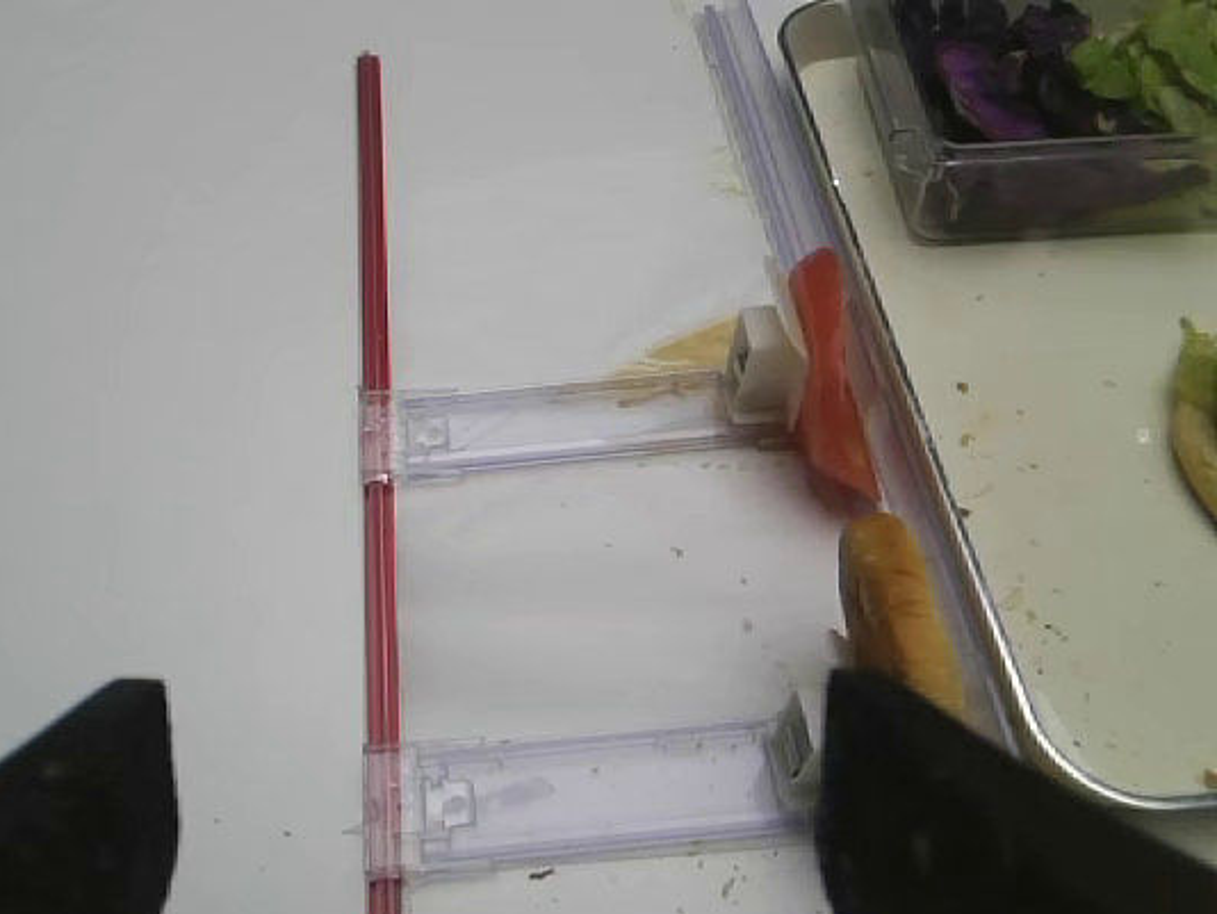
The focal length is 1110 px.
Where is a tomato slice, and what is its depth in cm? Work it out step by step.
Position in the image: (830, 422)
Endpoints: (802, 259), (840, 484)
Apparent size = sqrt((840 - 802)**2 + (484 - 259)**2) = 228 px
Real size ~ 7.7 cm
Distance from the camera = focal length * real size / apparent size = 1110 * 7.7 / 228 = 37.5 cm
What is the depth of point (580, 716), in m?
0.34
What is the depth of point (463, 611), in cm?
36.7
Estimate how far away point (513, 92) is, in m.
0.51
